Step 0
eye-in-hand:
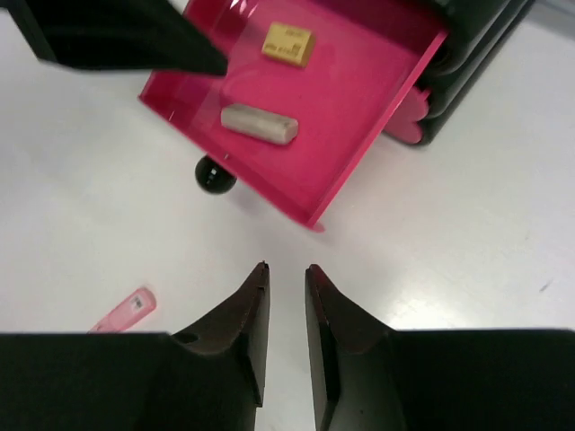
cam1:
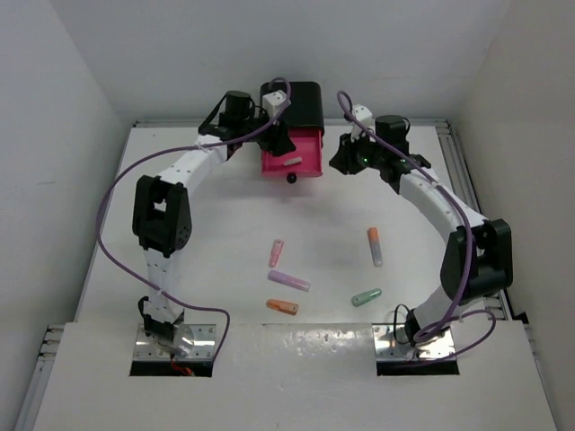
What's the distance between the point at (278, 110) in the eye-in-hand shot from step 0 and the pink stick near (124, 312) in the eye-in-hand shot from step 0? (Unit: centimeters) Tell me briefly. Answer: Just about 26.2 cm.
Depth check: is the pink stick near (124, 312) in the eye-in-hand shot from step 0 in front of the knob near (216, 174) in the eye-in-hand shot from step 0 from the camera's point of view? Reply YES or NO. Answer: NO
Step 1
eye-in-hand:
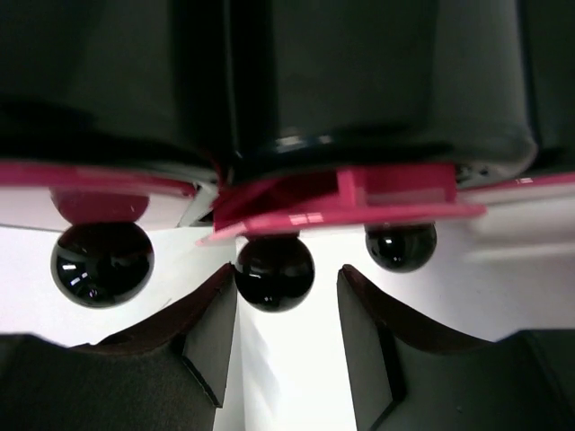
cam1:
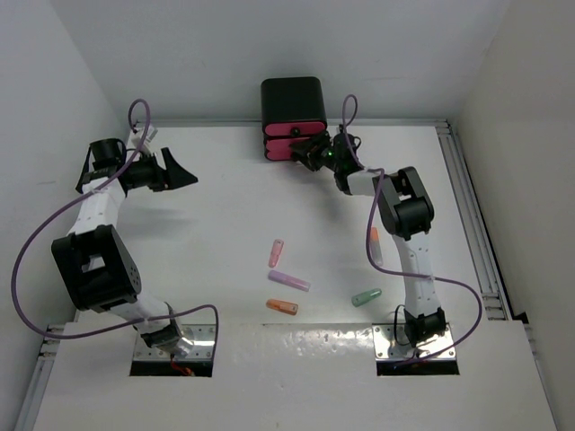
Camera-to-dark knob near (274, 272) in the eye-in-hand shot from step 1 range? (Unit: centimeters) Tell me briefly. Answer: Close to 12.9 cm.
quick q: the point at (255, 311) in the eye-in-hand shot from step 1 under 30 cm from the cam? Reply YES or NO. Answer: NO
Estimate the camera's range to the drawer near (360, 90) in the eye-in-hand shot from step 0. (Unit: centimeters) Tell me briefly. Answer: It's 23.7 cm away.
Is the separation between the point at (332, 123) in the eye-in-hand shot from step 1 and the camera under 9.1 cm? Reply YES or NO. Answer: YES
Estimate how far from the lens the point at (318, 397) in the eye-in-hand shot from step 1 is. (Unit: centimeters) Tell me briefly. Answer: That's 33.8 cm.
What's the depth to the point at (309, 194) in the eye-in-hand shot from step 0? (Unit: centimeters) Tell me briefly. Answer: 24.9 cm or so.
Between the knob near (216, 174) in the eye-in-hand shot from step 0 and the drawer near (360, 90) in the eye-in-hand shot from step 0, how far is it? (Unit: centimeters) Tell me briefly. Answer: Roughly 11.4 cm in a straight line.
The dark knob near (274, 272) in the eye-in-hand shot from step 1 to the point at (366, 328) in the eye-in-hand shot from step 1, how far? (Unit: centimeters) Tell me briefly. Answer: Just about 4.6 cm.
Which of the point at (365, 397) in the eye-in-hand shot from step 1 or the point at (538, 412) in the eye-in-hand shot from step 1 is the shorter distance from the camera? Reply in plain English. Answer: The point at (538, 412) in the eye-in-hand shot from step 1, I think.
